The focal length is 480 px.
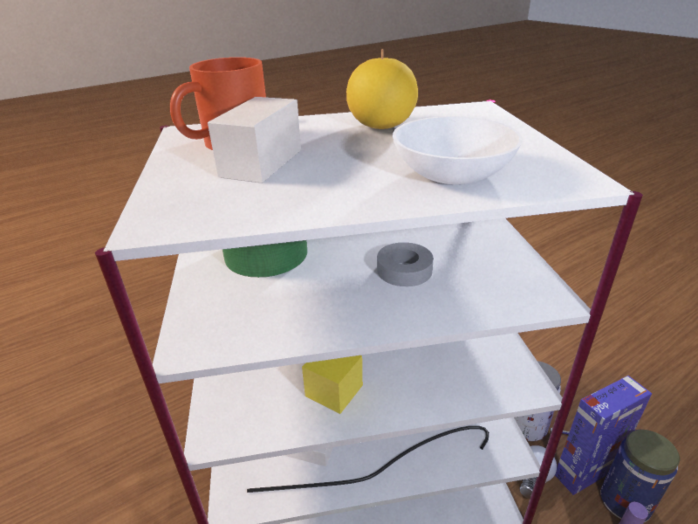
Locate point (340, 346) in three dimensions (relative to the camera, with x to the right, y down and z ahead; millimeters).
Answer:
(-8, 81, 460)

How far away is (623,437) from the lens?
28.69 inches

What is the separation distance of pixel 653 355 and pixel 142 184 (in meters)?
1.031

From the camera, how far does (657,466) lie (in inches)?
25.45

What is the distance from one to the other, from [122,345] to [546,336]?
946 millimetres

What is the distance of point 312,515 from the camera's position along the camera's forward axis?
601 millimetres

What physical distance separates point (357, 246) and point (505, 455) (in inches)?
13.93

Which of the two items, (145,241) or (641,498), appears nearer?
(145,241)

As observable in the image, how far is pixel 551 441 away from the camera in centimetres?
59.6

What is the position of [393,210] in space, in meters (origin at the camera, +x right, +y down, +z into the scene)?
(0.037, -0.044, 0.402)

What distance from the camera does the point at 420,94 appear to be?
2774mm

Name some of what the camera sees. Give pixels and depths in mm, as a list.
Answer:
- cube (333, 381): 534 mm
- jar (640, 472): 660 mm

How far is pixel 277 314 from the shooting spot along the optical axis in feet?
1.649

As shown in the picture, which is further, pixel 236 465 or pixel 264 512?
pixel 236 465

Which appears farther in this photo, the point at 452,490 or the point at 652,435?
the point at 652,435

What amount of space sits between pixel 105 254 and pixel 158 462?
23.85 inches

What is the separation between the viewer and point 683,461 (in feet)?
2.625

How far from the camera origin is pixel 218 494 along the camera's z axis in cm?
62.3
